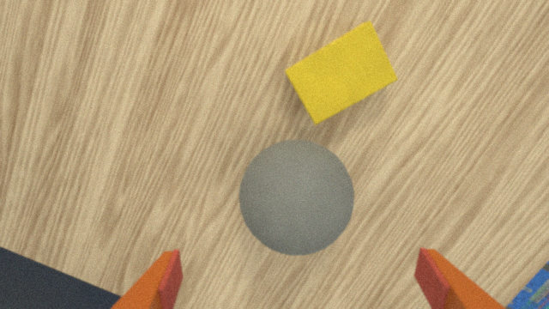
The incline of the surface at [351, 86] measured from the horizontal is 0 degrees.
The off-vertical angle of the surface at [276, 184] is 53 degrees.
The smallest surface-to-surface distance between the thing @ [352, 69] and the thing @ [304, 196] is 10 mm.
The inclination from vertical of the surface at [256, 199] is 46 degrees.
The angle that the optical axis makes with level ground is 72 degrees.
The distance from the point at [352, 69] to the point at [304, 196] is 76 mm.
